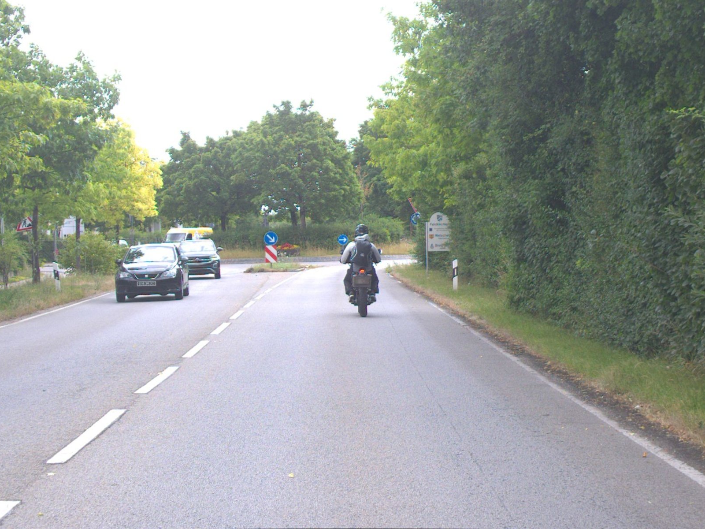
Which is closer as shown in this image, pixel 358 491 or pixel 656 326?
pixel 358 491

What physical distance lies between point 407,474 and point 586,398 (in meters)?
5.22

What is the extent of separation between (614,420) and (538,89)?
10464 mm

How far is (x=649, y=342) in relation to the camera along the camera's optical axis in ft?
59.6

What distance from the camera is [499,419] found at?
12864 millimetres

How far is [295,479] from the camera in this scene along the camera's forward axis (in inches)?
370

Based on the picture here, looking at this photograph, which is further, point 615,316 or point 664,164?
point 615,316

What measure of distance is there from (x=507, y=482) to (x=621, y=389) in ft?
18.6

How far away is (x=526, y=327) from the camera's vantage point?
24.3m

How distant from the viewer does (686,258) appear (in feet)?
52.1

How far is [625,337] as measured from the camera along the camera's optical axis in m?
19.0

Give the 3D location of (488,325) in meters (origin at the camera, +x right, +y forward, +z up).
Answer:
(2.33, 25.98, -1.05)

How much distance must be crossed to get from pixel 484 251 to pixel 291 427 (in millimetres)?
33513

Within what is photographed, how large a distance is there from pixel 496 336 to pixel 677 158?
314 inches

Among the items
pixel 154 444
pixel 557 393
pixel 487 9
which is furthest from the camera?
pixel 487 9

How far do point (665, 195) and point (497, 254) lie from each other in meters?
25.8

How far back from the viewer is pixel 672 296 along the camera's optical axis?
17.3 m

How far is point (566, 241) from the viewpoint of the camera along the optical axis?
23460mm

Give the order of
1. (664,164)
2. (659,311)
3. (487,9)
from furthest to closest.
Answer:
(487,9) > (659,311) > (664,164)

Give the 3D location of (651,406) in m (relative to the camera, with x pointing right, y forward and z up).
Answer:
(2.73, 13.82, -1.29)

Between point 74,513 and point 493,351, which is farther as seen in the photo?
point 493,351

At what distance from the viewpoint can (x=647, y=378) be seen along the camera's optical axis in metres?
15.0

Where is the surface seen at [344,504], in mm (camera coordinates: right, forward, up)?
(-44, 8668, -1365)
